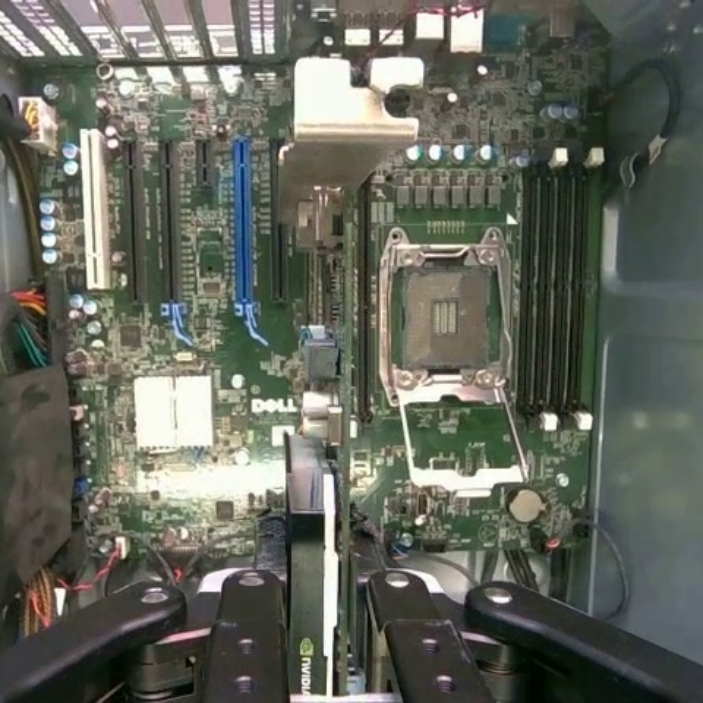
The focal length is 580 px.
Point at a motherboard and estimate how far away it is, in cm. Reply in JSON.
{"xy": [202, 300], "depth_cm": 33.1}
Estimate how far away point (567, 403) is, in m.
0.336
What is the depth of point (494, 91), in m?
0.321
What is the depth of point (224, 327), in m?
0.333
